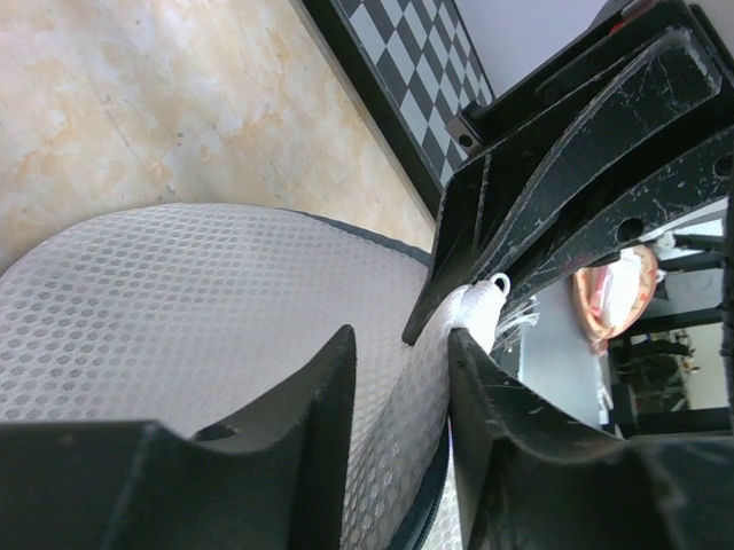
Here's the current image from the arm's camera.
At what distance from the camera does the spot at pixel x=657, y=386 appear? 491.3 cm
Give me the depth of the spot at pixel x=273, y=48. 29.5 cm
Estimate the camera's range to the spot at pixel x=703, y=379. 465.9 cm
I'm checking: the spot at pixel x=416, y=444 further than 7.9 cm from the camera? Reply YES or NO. YES
